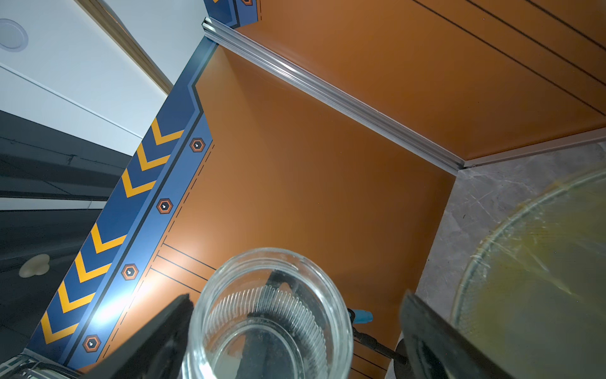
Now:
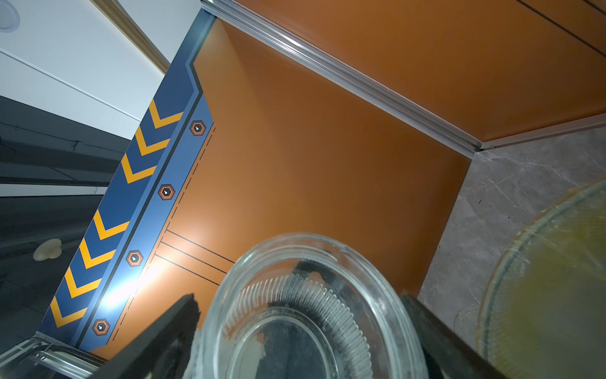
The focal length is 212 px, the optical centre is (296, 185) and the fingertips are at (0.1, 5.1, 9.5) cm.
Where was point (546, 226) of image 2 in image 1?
[502, 235]
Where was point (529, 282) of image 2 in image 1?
[492, 285]
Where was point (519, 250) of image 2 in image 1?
[482, 256]
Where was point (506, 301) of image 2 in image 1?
[473, 302]
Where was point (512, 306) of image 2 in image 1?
[478, 307]
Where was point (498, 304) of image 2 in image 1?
[466, 305]
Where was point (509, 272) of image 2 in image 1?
[475, 276]
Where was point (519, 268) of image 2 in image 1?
[482, 272]
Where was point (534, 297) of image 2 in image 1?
[496, 298]
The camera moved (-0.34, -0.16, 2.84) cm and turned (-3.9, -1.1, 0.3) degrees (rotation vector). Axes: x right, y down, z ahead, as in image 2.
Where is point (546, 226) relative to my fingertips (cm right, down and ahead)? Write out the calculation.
In image 1: (502, 235)
Lens distortion: small
With the camera's turn undone = (502, 235) rotated by (3.9, 1.1, -0.3) degrees = (507, 220)
Parallax in x = 507 - 546 = -39 px
Pixels from centre = 507 - 296 = 211 px
Depth = (focal length * move right - pixels from centre * move ahead) / parallax = (212 * (-0.34) - 211 * 2.84) / (-39) = (-72.08 - 599.24) / (-39) = -671.32 / (-39) = 17.2 cm
Right of the camera = (x - centre x) * depth / focal length = (546 - 296) * 17.2 / 212 = 20.3 cm
Down from the camera = (y - centre y) * depth / focal length = (226 - 185) * 17.2 / 212 = 3.3 cm
Offset = (right, down, depth) - fingertips = (20.3, 3.3, 17.2) - (0.1, 5.1, 9.5) = (20.2, -1.8, 7.7) cm
Between the fingers? no
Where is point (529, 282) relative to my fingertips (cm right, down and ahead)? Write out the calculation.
In image 1: (492, 285)
Lens distortion: small
With the camera's turn undone = (492, 285) rotated by (3.9, 1.1, -0.3) degrees = (494, 268)
Parallax in x = 494 - 529 = -35 px
Pixels from centre = 494 - 296 = 198 px
Depth = (focal length * move right - pixels from centre * move ahead) / parallax = (212 * (-0.34) - 198 * 2.84) / (-35) = (-72.08 - 562.32) / (-35) = -634.4 / (-35) = 18.1 cm
Right of the camera ~ 19.9 cm
Down from the camera ~ 7.7 cm
Offset = (right, down, depth) - fingertips = (19.9, 7.7, 18.1) - (0.1, 5.1, 9.5) = (19.8, 2.6, 8.6) cm
Between the fingers? no
